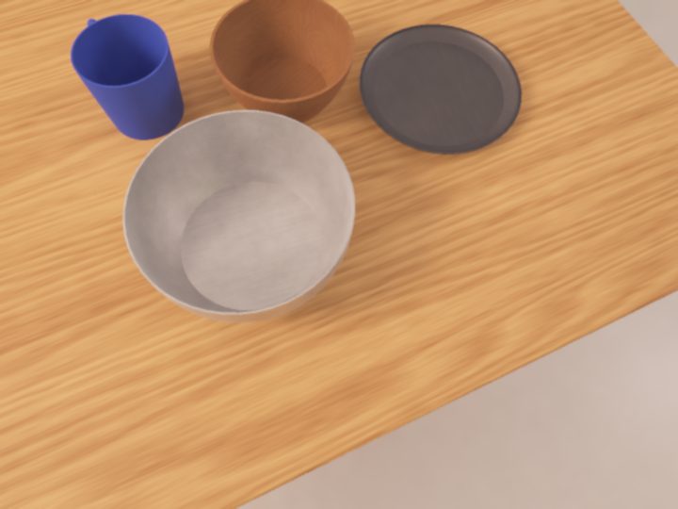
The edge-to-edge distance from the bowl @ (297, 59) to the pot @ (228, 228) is 1.8 centimetres.
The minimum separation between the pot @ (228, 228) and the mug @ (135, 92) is 6.1 centimetres.
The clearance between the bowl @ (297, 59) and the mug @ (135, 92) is 3.8 centimetres.
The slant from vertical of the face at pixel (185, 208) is 37°.
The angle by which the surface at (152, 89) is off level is 87°.
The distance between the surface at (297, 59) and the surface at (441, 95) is 17.7 centimetres.
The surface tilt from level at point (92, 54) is 86°.
